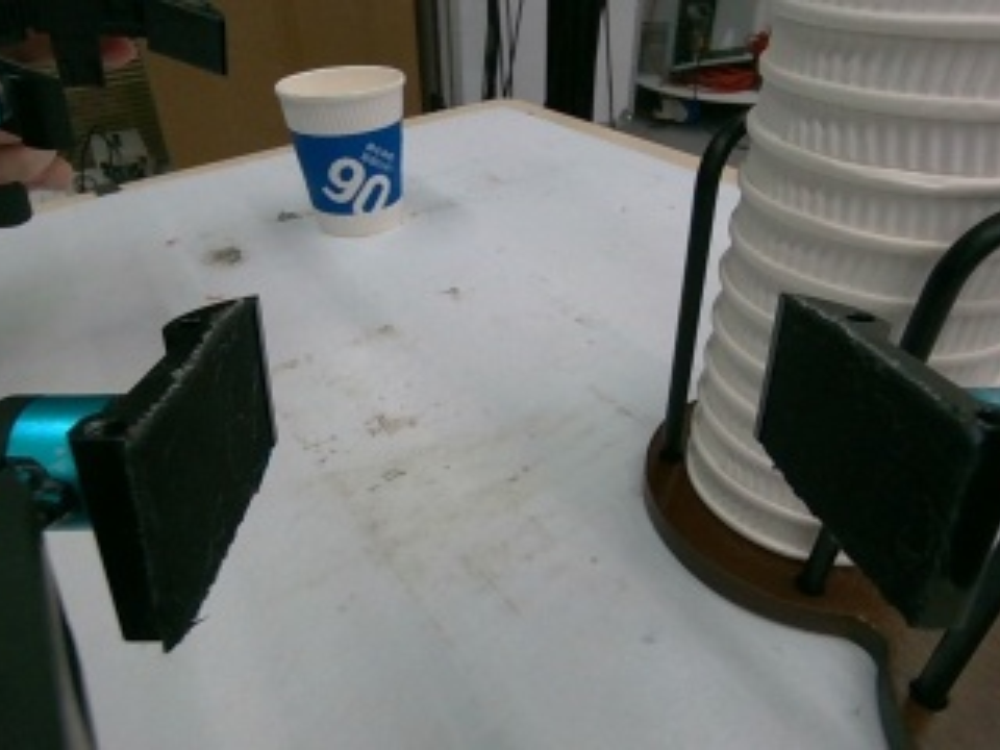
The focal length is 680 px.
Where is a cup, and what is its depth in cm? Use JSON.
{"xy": [339, 101], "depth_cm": 39.0}
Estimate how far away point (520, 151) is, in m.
0.576
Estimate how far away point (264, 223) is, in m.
0.476
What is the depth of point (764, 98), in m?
0.171
